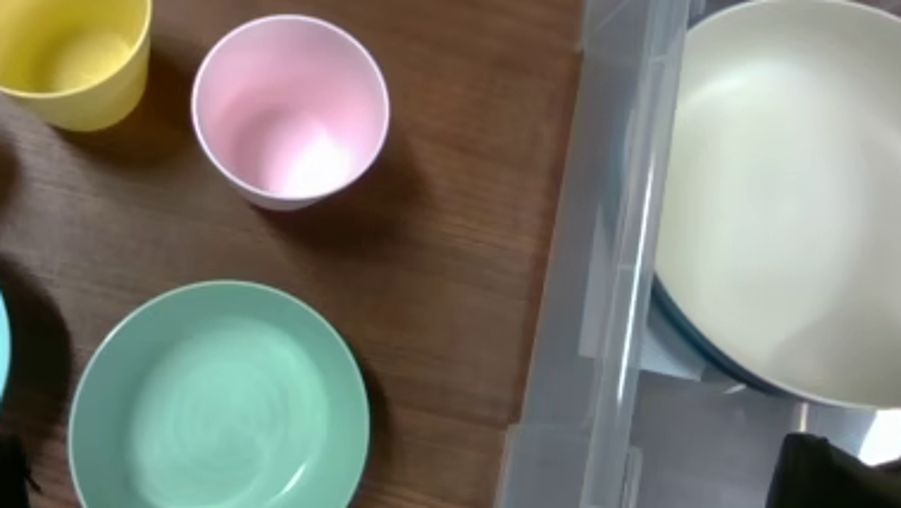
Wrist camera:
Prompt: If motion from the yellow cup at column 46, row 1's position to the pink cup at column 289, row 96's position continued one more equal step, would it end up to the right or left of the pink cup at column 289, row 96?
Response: right

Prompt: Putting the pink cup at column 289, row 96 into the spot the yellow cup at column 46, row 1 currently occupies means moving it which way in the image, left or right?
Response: left

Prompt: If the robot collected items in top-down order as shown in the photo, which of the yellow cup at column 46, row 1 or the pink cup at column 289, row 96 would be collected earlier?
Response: the yellow cup

